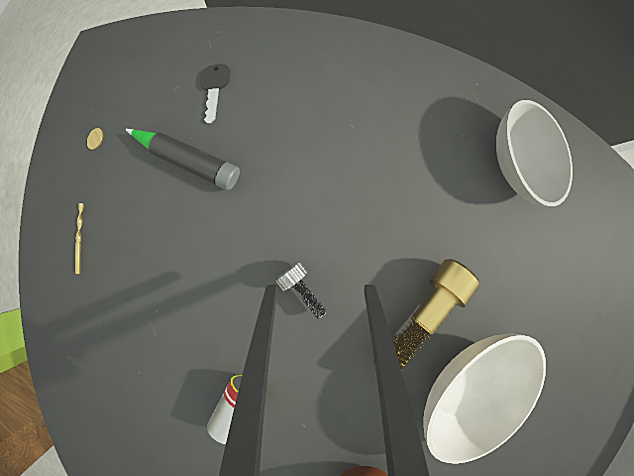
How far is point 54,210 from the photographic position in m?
0.159

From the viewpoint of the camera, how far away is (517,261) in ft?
0.609

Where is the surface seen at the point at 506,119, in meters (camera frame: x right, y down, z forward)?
(0.136, -0.085, 0.149)

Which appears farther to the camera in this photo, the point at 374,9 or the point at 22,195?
the point at 22,195

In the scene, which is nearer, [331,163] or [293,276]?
[293,276]

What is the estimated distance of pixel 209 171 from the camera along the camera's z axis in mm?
154

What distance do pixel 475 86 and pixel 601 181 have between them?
0.221m

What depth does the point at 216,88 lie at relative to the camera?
0.545 ft

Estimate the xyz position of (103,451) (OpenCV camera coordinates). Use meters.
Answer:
(-0.227, 0.227, 0.160)

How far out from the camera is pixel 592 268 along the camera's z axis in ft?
0.642

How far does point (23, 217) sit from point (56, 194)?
64mm

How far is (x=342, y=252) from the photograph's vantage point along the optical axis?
6.90 inches

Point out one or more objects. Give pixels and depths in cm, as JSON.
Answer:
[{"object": "bolt", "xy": [300, 288], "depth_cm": 16.1}, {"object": "bowl", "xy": [483, 397], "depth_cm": 18.1}, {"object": "coin", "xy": [95, 139], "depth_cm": 16.0}, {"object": "key", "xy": [213, 86], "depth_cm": 16.6}, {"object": "marker", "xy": [188, 158], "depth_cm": 15.2}]

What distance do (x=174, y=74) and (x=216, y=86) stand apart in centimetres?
4.3

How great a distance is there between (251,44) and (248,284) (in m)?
0.180

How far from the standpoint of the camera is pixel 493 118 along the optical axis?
0.184 m

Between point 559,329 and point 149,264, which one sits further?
point 559,329

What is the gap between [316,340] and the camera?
0.573 feet
